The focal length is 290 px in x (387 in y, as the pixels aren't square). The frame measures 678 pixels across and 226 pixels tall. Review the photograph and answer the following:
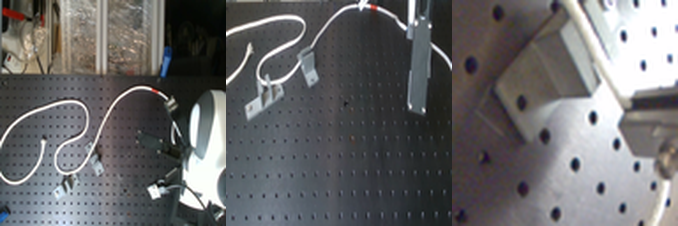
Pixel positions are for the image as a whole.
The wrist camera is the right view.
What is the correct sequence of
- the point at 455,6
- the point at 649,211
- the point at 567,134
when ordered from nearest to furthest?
the point at 455,6 → the point at 567,134 → the point at 649,211

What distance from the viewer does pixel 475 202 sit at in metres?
0.134

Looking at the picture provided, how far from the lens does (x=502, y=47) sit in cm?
14.2

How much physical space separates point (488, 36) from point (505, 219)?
71 mm

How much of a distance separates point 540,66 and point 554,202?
0.192ft

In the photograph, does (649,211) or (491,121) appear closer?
(491,121)

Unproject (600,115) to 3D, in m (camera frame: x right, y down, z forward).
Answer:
(0.022, 0.001, 0.180)

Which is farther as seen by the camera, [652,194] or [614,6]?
[652,194]

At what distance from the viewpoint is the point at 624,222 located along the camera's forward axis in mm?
195

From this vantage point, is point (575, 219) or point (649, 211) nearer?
point (575, 219)

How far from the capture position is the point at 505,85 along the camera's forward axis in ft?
0.457

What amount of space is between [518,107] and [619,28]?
0.083 metres

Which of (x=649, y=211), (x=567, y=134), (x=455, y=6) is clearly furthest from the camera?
(x=649, y=211)

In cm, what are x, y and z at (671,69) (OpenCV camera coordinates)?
(8.7, -2.7, 22.4)

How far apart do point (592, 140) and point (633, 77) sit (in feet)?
0.160

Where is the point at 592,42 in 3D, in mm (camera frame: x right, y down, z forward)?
(12, -24, 127)

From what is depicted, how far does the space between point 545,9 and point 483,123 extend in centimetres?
5.9

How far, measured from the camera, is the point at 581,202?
6.78 inches

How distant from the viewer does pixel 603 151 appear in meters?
0.182

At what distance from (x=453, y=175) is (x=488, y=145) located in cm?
2.1

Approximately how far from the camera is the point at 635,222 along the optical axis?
202mm

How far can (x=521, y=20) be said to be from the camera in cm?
14.8

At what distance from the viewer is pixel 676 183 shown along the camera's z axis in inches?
9.15
